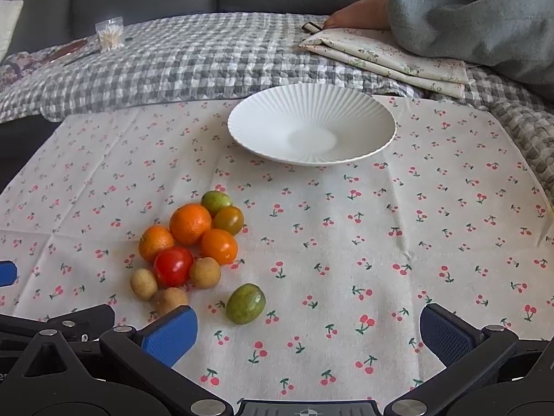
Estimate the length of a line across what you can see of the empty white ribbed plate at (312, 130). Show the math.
True span ≈ 21.9 cm
Edge pixels: (227, 123), (396, 126)
Span in pixels = √((396 − 227)² + (126 − 123)²) = 169 px
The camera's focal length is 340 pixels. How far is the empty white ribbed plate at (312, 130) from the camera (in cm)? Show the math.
Distance = focal length × true span / span in pixels = 340 × 21.9 / 169 = 44.1 cm
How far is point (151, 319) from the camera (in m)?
0.273
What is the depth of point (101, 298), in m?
0.285
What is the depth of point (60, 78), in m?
0.555
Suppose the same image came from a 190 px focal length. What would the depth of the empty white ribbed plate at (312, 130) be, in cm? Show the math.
Distance = focal length × true span / span in pixels = 190 × 21.9 / 169 = 24.6 cm
